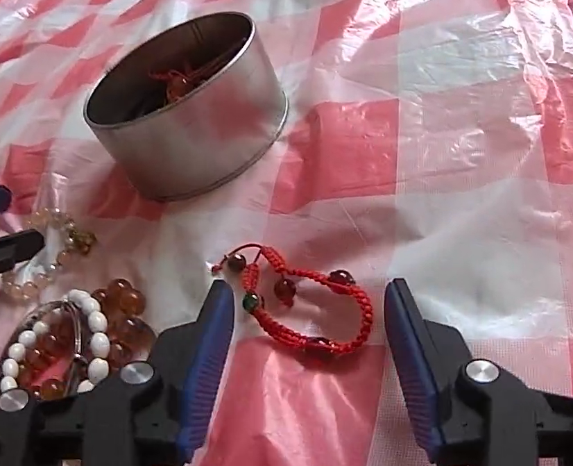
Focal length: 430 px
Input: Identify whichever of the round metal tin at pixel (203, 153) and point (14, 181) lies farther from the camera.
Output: Point (14, 181).
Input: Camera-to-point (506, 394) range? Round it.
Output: 3 inches.
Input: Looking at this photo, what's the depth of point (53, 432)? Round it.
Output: 3 inches.
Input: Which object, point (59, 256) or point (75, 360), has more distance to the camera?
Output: Point (59, 256).
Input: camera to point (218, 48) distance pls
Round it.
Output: 9 inches.
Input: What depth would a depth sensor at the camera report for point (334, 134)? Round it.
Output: 7 inches.
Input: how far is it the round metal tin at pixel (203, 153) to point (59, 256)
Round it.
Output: 4 inches.
